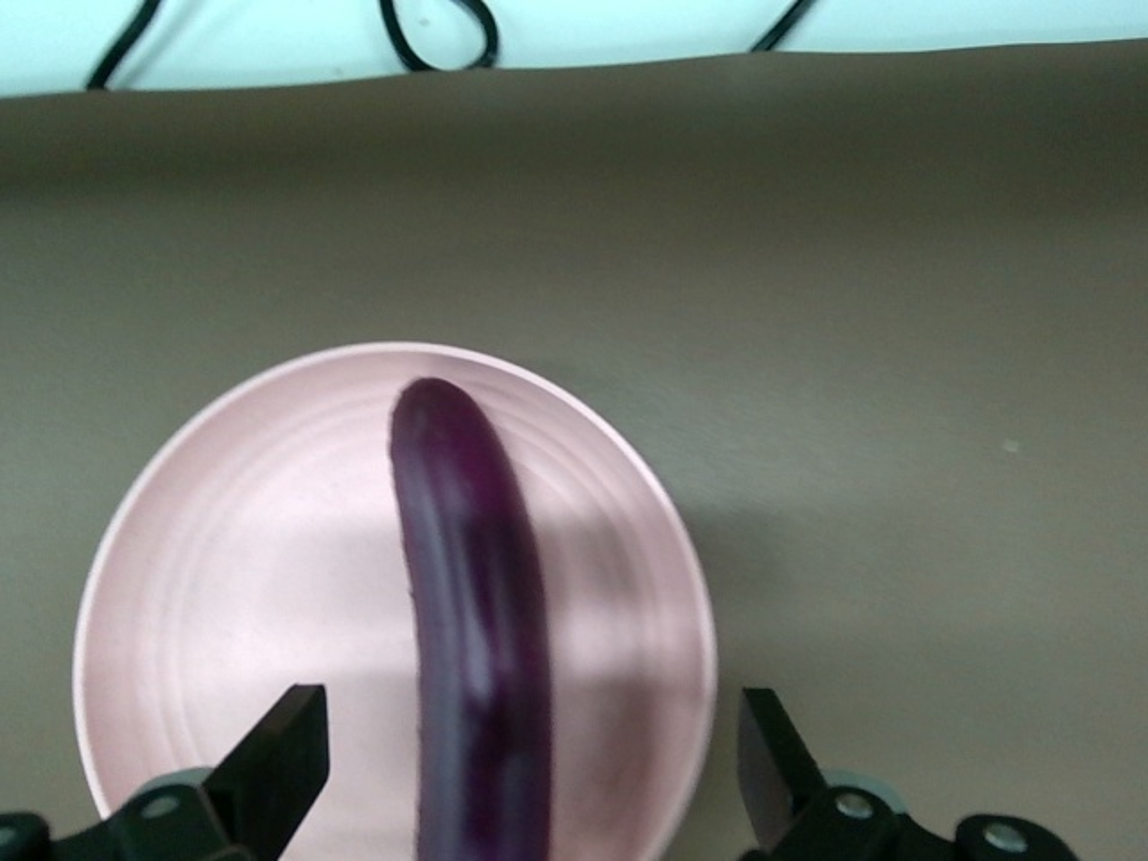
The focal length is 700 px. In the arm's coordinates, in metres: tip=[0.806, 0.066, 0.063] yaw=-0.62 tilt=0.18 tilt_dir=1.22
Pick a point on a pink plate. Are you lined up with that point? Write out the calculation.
Pink plate: at (248, 573)
Spot straight below the gripper: (544, 678)
Offset right in the picture ≈ -0.106 m
Offset up in the picture ≈ 0.024 m
Picture right, in the arm's axes = (cos(yaw), sin(yaw)) = (cos(-0.62), sin(-0.62)) = (0.814, -0.581)
Picture up, in the arm's axes = (-sin(yaw), cos(yaw)) = (0.581, 0.814)
Move = offset right × picture right + offset up × picture up = -0.106 × (0.814, -0.581) + 0.024 × (0.581, 0.814) = (-0.072, 0.081) m
Goal = tip + move = (0.806, 0.066) + (-0.072, 0.081) = (0.734, 0.147) m
Distance to move = √((-0.072)² + 0.081²) = 0.108 m
Lined up (within 0.02 m)? 0.108 ≥ 0.02, so no
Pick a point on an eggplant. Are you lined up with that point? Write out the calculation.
Eggplant: at (469, 537)
Spot straight below the gripper: (544, 678)
Offset right in the picture ≈ -0.020 m
Offset up in the picture ≈ 0.038 m
Picture right, in the arm's axes = (cos(yaw), sin(yaw)) = (cos(-0.62), sin(-0.62)) = (0.814, -0.581)
Picture up, in the arm's axes = (-sin(yaw), cos(yaw)) = (0.581, 0.814)
Move = offset right × picture right + offset up × picture up = -0.020 × (0.814, -0.581) + 0.038 × (0.581, 0.814) = (0.006, 0.043) m
Goal = tip + move = (0.806, 0.066) + (0.006, 0.043) = (0.812, 0.109) m
Distance to move = √(0.006² + 0.043²) = 0.043 m
Lined up (within 0.02 m)? 0.043 ≥ 0.02, so no
